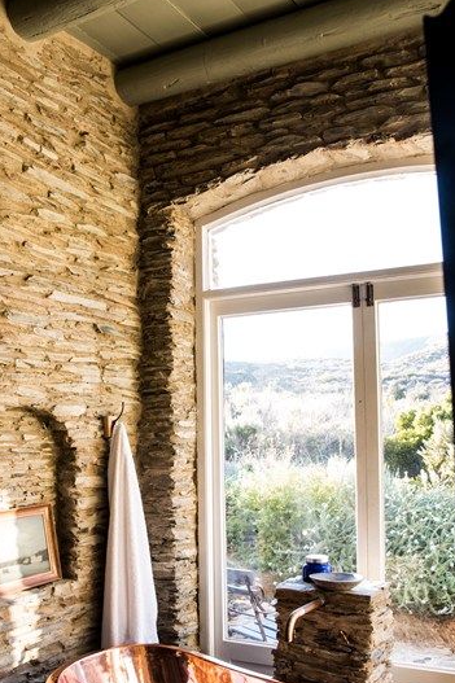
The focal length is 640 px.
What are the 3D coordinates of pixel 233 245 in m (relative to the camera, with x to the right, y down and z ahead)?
(0.03, -0.53, 3.67)

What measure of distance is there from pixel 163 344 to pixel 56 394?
2.37 feet

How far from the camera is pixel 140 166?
3.69 metres

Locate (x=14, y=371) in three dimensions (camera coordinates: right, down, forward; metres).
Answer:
(-0.92, 0.13, 2.76)

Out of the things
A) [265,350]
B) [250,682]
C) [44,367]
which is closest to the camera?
[250,682]

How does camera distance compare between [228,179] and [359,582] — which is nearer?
[359,582]

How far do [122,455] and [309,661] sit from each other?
50.5 inches

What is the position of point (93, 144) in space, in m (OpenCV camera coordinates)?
(-0.68, -1.00, 3.38)

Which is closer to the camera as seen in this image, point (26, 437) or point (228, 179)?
point (26, 437)

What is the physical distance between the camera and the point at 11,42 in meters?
2.94

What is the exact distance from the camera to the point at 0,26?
9.47ft

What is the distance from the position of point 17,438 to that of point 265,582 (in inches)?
58.8

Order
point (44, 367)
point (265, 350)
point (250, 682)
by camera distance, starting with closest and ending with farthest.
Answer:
1. point (250, 682)
2. point (44, 367)
3. point (265, 350)

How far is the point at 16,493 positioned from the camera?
9.06ft

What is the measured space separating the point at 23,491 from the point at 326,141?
2162 millimetres

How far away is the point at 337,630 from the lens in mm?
2676

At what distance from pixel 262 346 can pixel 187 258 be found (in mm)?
656

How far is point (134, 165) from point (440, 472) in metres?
2.28

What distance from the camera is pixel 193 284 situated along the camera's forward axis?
368 centimetres

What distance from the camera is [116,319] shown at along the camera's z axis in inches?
133

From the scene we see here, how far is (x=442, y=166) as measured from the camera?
0.80m

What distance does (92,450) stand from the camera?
310 centimetres

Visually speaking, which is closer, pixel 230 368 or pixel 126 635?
pixel 126 635
